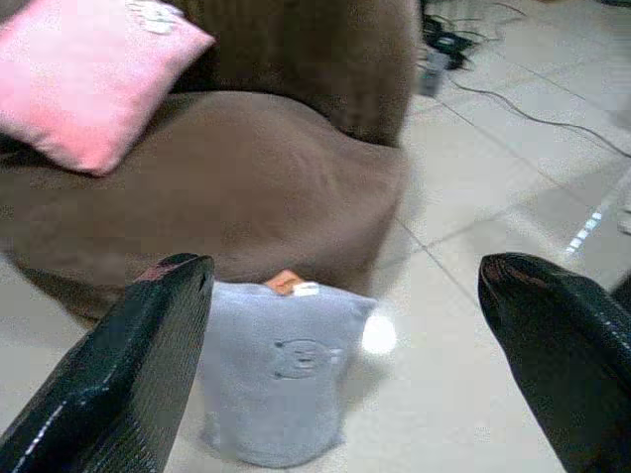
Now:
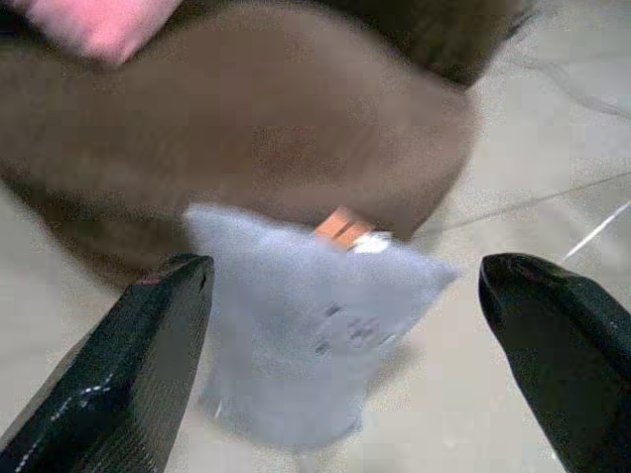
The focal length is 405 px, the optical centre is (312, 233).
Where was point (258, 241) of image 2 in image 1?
[218, 299]
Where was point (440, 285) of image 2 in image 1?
[363, 314]
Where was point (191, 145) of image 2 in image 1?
[166, 229]
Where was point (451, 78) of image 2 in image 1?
[375, 141]
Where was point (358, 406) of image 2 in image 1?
[332, 422]
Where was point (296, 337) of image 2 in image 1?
[258, 369]
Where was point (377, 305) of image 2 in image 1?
[316, 336]
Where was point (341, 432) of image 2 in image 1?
[322, 447]
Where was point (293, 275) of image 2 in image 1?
[247, 321]
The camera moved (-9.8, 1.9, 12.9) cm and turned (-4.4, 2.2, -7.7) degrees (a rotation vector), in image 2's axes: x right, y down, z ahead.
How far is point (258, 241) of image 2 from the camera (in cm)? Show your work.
Same point in image 1: (218, 299)
Lens distortion: small
Without the rotation = (218, 299) rotated by (4.4, -2.2, 7.7) degrees = (196, 254)
Parallax in x = 196 - 258 = -62 px
Pixels from centre = 196 - 312 = -116 px
Depth = (focal length * move right - pixels from centre * move ahead) / parallax = (405 * (-9.8) - (-116) * 12.9) / (-62) = (-3969 - (-1496.4)) / (-62) = -2472.6 / (-62) = 39.9 cm
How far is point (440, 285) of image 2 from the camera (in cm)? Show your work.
Same point in image 1: (363, 314)
Lens distortion: small
Without the rotation = (363, 314) rotated by (4.4, -2.2, 7.7) degrees = (338, 287)
Parallax in x = 338 - 440 = -102 px
Pixels from centre = 338 - 312 = 26 px
Depth = (focal length * move right - pixels from centre * move ahead) / parallax = (405 * (-9.8) - 26 * 12.9) / (-102) = (-3969 - 335.4) / (-102) = -4304.4 / (-102) = 42.2 cm
